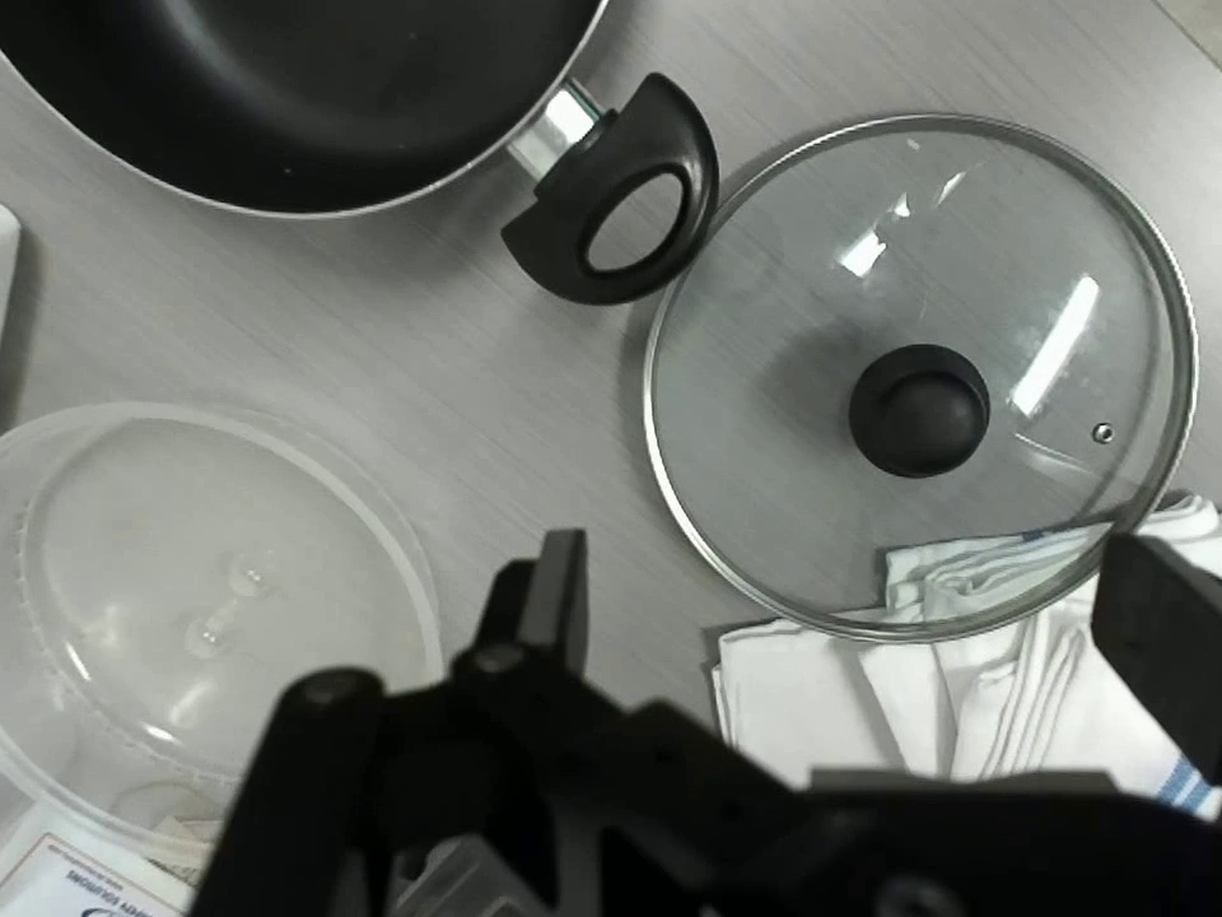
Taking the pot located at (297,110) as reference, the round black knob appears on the right side in the photo.
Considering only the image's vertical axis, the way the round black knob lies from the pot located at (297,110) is down.
